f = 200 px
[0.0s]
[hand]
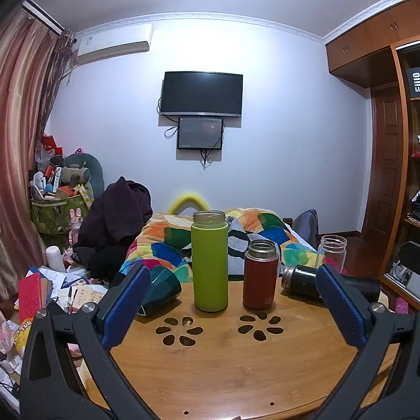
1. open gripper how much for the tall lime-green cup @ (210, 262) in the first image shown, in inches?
About 2.3 inches across.
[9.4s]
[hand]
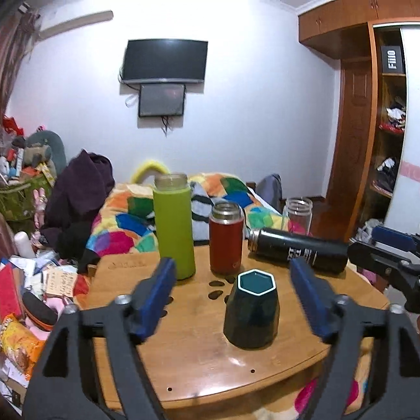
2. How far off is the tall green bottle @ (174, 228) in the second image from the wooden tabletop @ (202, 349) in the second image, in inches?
Roughly 7.2 inches.
